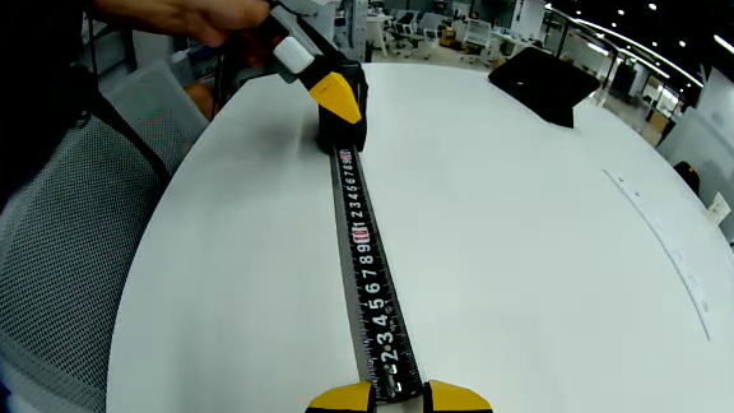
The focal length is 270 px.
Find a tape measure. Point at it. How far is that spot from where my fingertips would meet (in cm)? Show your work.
Where the fingertips would meet: pixel (408, 372), depth ≈ 12.5 cm
Tape measure: pixel (393, 374), depth ≈ 11.6 cm
Forward = object depth - fingertip depth = 11.6 - 12.5 = -0.9 cm
Right of the fingertips ≈ -0.7 cm
Down from the fingertips ≈ -0.4 cm
Straight-line distance = sqrt(forward^2 + right^2 + down^2) = sqrt((-0.9)^2 + (-0.7)^2 + (-0.4)^2) = 1.2 cm
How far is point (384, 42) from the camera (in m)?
3.249
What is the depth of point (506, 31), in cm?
343.5
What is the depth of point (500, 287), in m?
0.175
